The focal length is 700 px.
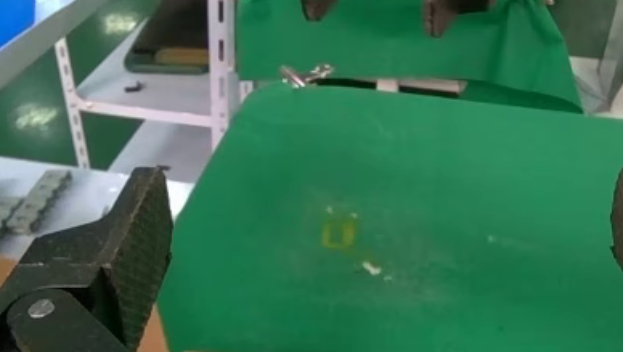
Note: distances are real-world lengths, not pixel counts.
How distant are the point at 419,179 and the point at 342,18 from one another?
699 millimetres

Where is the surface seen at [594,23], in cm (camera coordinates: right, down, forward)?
(130.4, -70.3, 312.1)

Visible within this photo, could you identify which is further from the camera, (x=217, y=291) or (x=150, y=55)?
(x=150, y=55)

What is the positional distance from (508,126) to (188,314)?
0.46 metres

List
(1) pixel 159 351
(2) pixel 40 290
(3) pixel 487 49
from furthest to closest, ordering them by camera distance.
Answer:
(3) pixel 487 49, (1) pixel 159 351, (2) pixel 40 290

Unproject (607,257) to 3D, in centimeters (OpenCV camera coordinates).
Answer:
(29.2, 8.0, 67.9)

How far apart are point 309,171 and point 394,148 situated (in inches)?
4.30

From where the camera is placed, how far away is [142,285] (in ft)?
0.45

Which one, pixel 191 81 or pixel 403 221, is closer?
pixel 403 221

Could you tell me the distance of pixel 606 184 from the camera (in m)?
0.77

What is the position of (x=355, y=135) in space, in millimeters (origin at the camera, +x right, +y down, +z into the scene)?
(54, -49, 835)

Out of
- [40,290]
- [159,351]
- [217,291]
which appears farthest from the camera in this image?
[217,291]

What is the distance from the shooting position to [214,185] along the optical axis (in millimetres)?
758

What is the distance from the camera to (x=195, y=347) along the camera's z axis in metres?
0.59

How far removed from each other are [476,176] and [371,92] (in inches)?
8.15

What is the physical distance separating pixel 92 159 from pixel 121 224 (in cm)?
192.2

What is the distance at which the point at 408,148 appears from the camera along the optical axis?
0.82 m

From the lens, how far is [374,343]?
23.39 inches

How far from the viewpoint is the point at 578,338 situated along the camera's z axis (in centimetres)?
60.0

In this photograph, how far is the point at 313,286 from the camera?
0.64m

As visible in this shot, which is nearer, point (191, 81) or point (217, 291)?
point (217, 291)

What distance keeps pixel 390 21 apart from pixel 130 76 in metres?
0.73

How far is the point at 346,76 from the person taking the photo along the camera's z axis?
1466 mm
